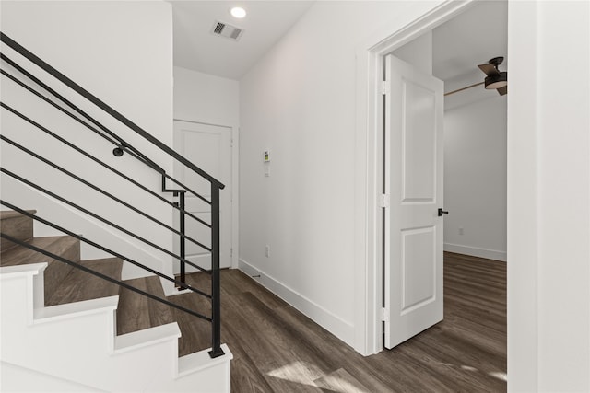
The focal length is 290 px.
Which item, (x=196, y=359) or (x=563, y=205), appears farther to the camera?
(x=196, y=359)

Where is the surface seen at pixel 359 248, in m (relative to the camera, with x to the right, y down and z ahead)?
(0.45, 0.37, 2.00)

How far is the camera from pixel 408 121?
2.11 m

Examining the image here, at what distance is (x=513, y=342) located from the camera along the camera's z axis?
123cm

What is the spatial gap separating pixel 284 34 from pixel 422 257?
256 cm

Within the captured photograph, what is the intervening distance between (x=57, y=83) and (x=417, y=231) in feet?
9.46

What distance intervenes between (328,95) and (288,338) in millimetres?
1939

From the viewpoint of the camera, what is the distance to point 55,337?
1085 mm

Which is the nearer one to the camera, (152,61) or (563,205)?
(563,205)

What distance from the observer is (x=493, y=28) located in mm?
2961

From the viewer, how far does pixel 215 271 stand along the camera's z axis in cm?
147

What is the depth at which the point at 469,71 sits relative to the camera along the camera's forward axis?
13.6 feet

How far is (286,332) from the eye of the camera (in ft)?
7.39

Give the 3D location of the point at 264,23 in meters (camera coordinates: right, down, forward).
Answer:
(-0.30, -1.70, 2.80)

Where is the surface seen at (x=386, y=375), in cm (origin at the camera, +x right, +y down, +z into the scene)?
(55, 108, 172)

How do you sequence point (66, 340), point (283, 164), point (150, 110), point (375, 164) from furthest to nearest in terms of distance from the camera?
point (283, 164), point (150, 110), point (375, 164), point (66, 340)

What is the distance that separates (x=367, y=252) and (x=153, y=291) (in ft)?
4.59

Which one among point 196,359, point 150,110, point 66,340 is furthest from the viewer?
point 150,110

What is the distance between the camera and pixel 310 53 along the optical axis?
8.48 feet

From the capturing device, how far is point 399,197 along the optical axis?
2.05 meters

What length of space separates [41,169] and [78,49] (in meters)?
0.96

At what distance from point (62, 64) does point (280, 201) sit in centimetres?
213

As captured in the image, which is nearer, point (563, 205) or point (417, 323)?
point (563, 205)
